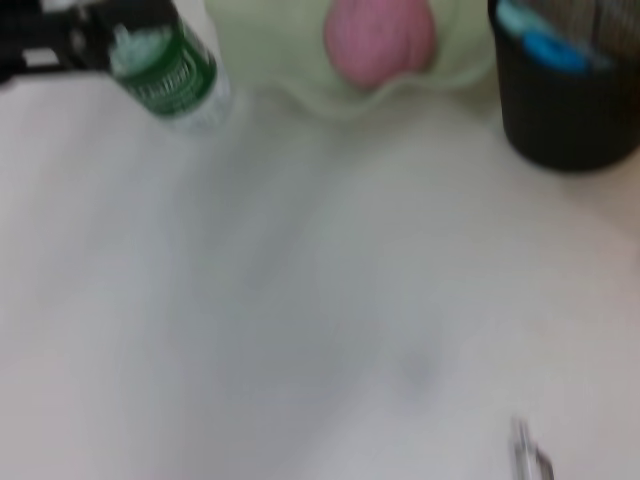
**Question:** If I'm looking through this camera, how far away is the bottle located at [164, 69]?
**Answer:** The bottle located at [164, 69] sits about 35.8 cm away.

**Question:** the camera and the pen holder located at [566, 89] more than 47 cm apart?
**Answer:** nope

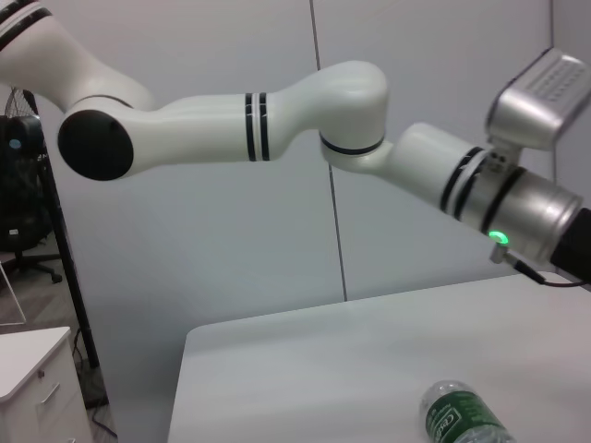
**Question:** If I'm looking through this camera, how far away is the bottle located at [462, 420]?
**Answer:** The bottle located at [462, 420] sits about 46.0 cm away.

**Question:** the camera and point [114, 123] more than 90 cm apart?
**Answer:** nope

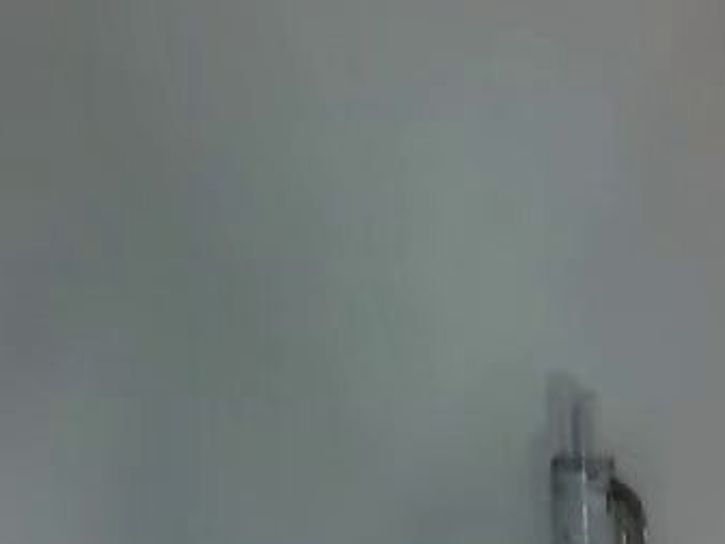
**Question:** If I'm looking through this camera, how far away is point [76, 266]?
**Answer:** Point [76, 266] sits about 24.4 cm away.

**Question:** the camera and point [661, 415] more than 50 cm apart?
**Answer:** nope

